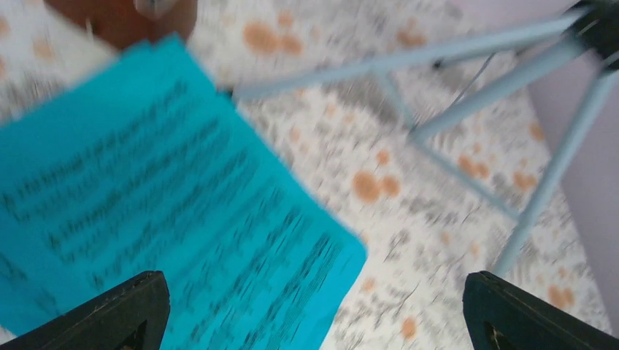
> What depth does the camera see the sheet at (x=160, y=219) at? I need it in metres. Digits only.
0.259
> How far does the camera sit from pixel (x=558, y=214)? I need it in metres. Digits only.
0.589
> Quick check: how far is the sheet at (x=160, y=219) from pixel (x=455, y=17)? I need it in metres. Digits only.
0.696
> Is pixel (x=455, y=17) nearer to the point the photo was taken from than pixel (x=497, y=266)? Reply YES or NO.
NO
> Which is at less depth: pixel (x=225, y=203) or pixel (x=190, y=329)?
pixel (x=190, y=329)
